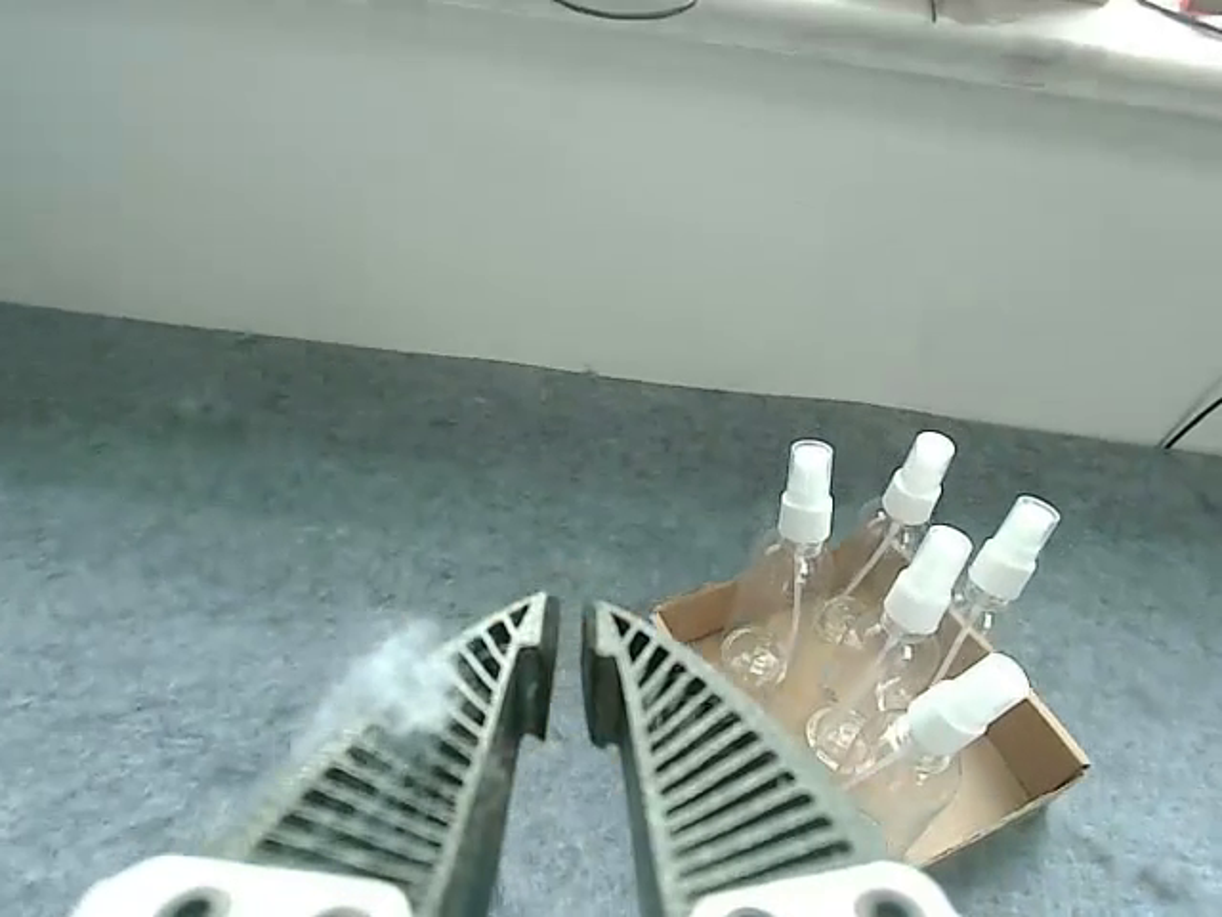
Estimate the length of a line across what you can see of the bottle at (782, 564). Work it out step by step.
Actual size ≈ 3.5 cm
Opposite edges: (757, 554), (830, 584)
Size in the image = sqrt((830 - 757)^2 + (584 - 554)^2) = 79 px
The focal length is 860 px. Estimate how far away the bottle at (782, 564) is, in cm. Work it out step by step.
Depth = focal length * actual size / size in the image = 860 * 3.5 / 79 = 38.1 cm
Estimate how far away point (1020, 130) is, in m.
0.46
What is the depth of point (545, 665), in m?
0.12
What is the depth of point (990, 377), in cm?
59.0
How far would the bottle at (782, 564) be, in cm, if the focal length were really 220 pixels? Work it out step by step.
Depth = focal length * actual size / size in the image = 220 * 3.5 / 79 = 9.7 cm
